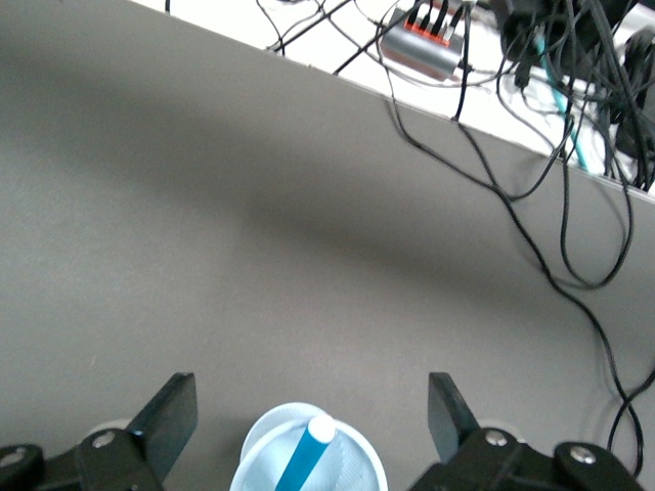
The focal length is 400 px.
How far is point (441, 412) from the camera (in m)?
0.128
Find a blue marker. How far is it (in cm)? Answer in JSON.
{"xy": [304, 456], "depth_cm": 22.8}
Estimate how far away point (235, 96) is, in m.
0.403
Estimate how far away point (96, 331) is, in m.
0.310
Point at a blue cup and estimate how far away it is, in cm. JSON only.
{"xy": [353, 460], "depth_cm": 26.5}
